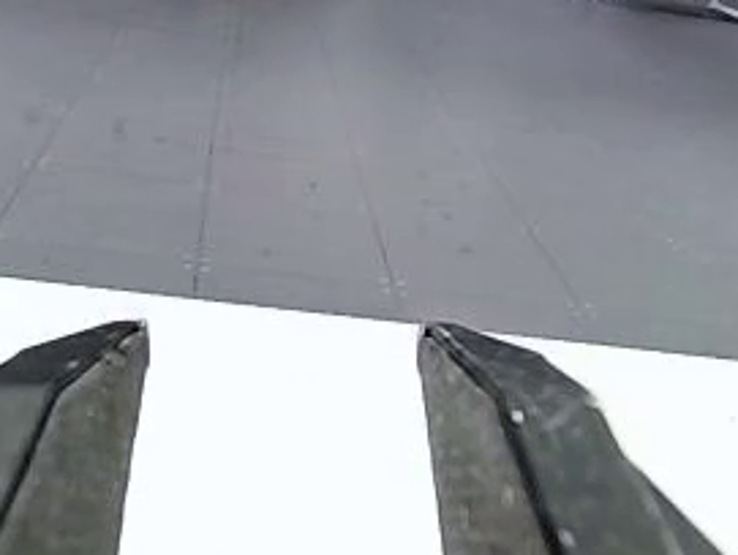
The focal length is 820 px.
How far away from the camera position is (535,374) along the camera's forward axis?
7.8cm

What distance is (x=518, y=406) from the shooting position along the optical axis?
7.2cm

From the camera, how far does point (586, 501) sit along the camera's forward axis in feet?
0.208

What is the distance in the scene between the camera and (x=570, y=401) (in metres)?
0.074

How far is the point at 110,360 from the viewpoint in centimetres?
8.2
